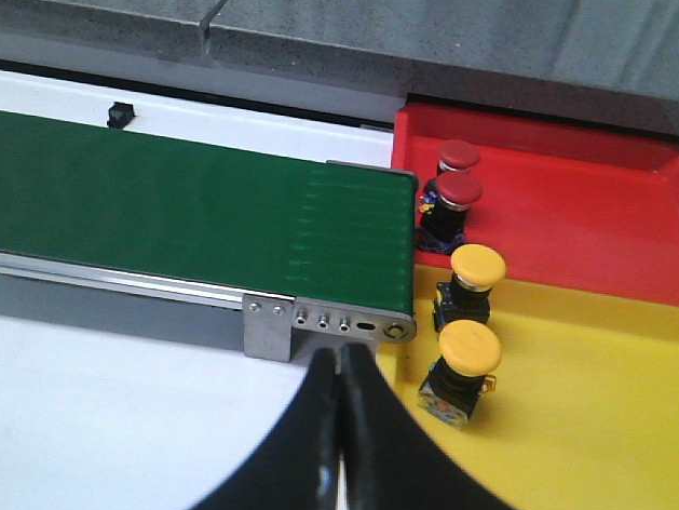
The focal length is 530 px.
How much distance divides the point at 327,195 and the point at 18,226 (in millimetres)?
216

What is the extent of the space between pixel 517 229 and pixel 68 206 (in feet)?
1.268

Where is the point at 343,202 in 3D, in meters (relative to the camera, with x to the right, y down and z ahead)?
(0.003, -0.041, 0.412)

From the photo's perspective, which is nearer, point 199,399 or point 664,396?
point 199,399

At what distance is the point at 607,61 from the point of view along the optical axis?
587mm

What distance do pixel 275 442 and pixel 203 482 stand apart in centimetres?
28.2

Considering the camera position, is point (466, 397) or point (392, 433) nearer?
point (392, 433)

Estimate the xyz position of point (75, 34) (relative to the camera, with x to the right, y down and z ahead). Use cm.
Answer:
(-28.6, -23.9, 57.5)

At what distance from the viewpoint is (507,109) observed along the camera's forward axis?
587 mm

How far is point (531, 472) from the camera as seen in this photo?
34.6 centimetres

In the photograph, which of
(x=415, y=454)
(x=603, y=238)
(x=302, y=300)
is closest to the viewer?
(x=415, y=454)

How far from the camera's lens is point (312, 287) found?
34.9 centimetres

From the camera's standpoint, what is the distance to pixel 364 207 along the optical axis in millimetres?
410

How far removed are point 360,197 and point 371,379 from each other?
0.330 metres

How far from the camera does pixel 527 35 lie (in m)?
0.616

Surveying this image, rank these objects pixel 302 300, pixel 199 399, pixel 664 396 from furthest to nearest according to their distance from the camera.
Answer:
pixel 664 396
pixel 199 399
pixel 302 300

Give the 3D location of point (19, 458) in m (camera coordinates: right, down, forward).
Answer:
(-0.193, 0.123, 0.326)

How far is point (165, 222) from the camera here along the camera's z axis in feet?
1.238

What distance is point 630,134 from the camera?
0.583 meters

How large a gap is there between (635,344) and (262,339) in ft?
0.961

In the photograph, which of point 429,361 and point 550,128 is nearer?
point 429,361

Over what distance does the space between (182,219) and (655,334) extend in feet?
1.241

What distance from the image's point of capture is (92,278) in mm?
347
